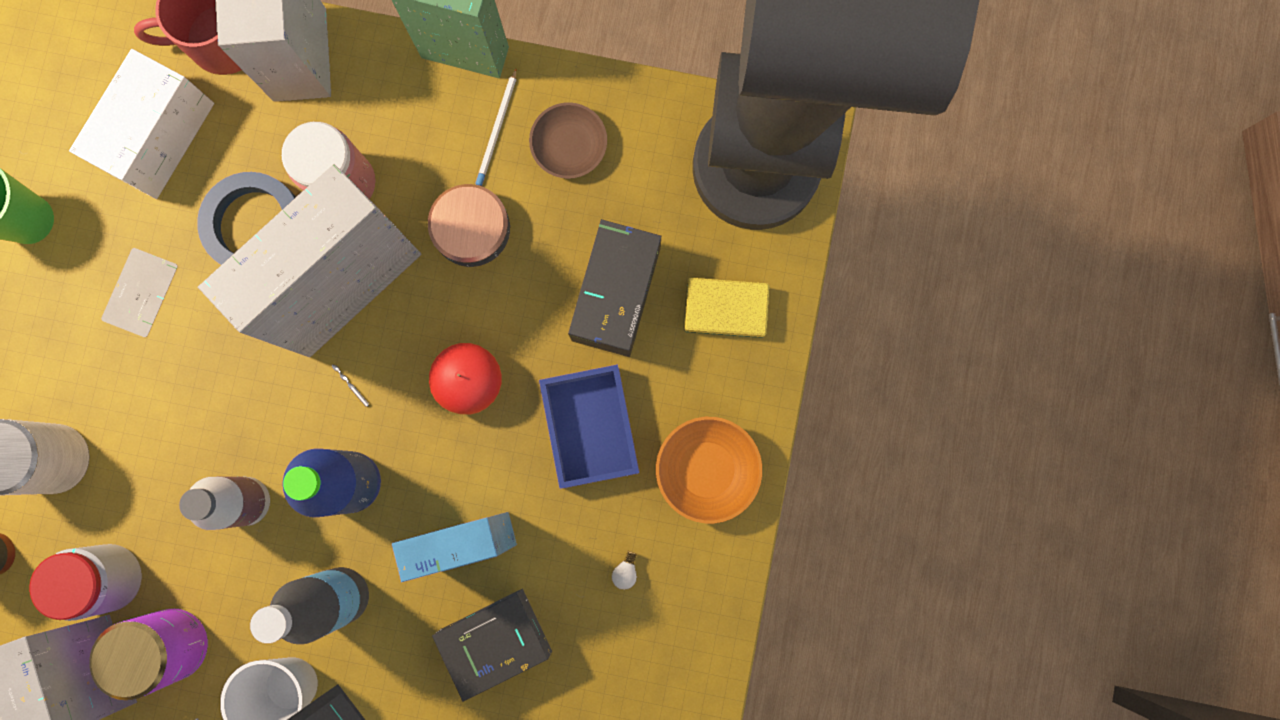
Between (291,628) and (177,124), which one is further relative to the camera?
(177,124)

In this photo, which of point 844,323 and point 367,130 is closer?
point 367,130

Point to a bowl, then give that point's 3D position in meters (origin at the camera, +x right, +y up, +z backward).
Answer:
[568,140], at (-0.079, 0.241, -1.220)

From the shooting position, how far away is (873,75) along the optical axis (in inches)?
23.58

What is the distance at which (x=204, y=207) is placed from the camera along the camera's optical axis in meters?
1.191

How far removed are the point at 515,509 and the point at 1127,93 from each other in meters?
1.629

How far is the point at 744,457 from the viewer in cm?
117.5

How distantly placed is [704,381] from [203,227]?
22.13 inches

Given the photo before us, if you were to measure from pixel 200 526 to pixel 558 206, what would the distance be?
1.615 ft

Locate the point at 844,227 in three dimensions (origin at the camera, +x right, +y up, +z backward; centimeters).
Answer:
(39.7, 25.7, -215.3)

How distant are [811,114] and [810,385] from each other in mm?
1396

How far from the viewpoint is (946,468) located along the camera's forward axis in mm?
2105

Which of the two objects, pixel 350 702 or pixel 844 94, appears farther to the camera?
pixel 350 702

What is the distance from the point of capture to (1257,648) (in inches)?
81.53

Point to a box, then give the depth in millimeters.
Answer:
(311, 267), 995 millimeters

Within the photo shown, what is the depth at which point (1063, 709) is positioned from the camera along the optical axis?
6.755 ft

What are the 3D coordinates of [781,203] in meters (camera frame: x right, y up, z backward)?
(0.151, 0.167, -1.181)

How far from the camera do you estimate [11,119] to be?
1.226 meters

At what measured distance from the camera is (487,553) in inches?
39.89
